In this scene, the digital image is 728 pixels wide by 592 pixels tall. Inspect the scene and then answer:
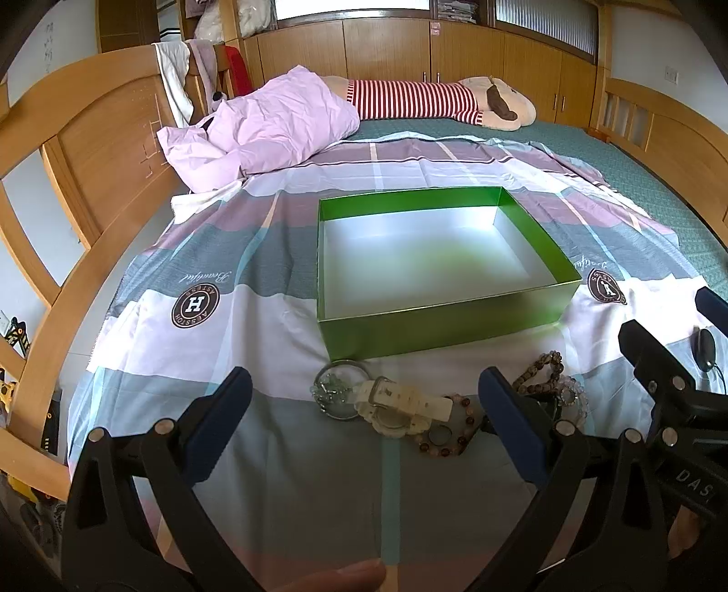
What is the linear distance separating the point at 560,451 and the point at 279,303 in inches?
12.39

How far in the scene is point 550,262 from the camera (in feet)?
0.917

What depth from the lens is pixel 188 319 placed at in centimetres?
31.7

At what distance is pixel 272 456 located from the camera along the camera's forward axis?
204mm

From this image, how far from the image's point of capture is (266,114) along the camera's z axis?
578 millimetres

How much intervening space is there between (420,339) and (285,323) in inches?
5.92

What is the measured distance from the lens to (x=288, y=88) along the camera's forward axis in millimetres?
628

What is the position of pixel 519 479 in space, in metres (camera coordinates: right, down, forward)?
(0.133, 0.163, 0.171)

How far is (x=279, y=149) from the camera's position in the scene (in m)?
0.578

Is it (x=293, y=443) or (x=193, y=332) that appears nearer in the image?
(x=293, y=443)

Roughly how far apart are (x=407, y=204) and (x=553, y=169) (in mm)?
540

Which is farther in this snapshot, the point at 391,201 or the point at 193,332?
the point at 391,201

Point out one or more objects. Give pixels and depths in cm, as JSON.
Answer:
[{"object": "plaid pastel bedsheet", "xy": [282, 328], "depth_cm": 30.1}, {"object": "open green cardboard box", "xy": [437, 318], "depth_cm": 23.3}]

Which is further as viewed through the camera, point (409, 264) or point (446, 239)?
point (446, 239)

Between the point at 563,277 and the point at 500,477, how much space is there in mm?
221

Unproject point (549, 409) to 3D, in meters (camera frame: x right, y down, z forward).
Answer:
(0.173, 0.111, 0.200)

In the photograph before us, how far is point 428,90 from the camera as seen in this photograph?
2.813 ft

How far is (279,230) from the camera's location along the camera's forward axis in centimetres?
43.0
